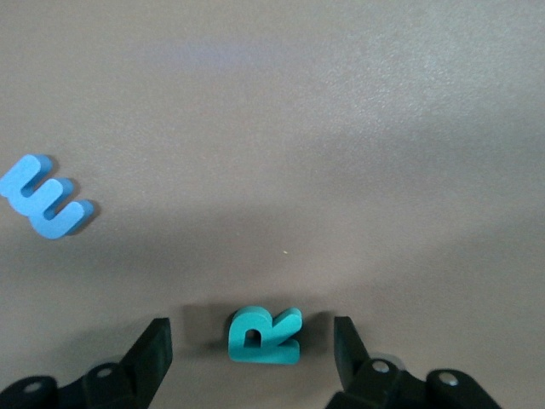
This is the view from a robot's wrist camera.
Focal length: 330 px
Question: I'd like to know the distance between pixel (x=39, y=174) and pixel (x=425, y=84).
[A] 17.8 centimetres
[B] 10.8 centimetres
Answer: [A] 17.8 centimetres

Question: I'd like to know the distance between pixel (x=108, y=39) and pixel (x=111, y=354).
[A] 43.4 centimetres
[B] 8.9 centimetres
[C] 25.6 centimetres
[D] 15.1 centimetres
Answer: [D] 15.1 centimetres

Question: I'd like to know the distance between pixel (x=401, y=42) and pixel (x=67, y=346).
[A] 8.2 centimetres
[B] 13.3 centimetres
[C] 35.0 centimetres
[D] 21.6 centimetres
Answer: [D] 21.6 centimetres

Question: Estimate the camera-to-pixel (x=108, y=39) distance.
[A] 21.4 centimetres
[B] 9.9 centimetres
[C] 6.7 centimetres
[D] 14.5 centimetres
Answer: [D] 14.5 centimetres

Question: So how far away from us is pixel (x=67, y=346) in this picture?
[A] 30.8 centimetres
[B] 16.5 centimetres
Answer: [B] 16.5 centimetres

